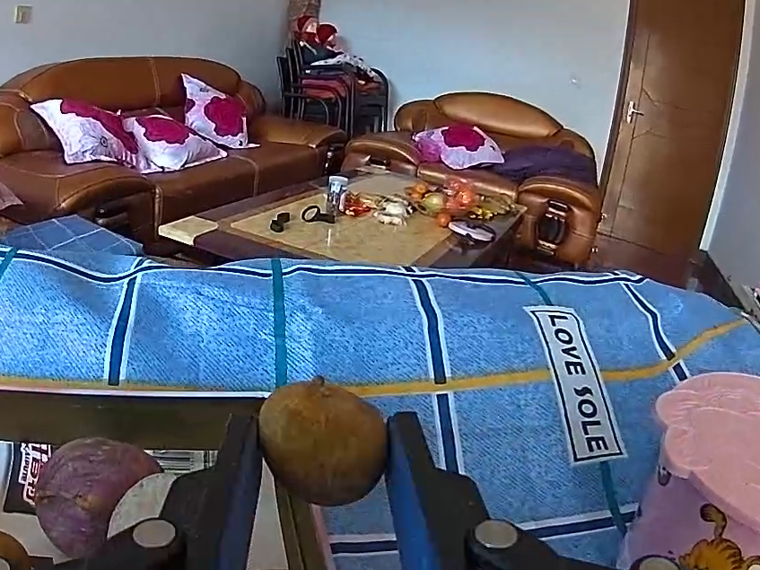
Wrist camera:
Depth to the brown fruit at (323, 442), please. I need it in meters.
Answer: approximately 0.11 m
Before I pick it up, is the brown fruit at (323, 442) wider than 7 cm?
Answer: no
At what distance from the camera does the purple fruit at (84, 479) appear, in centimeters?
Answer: approximately 16 cm
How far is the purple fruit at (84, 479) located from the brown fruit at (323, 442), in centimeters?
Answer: approximately 10 cm
